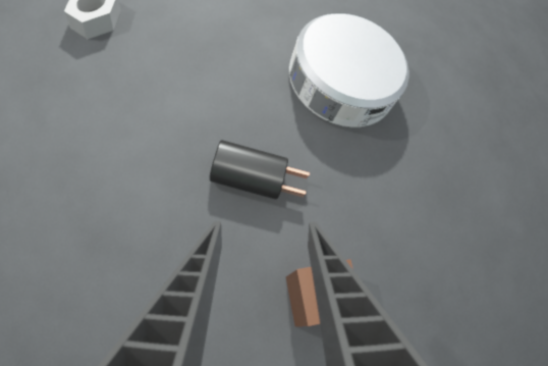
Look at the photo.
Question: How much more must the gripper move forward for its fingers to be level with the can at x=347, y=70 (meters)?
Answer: 0.141 meters

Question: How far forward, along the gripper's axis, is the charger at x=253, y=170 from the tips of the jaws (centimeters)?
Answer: 9.8 centimeters

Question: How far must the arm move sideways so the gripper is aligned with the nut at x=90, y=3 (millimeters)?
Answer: left 144 millimeters

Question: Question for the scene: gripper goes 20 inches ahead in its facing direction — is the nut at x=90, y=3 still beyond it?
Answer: no

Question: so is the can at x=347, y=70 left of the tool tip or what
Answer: no

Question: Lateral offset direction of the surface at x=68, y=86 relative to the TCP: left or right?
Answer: left

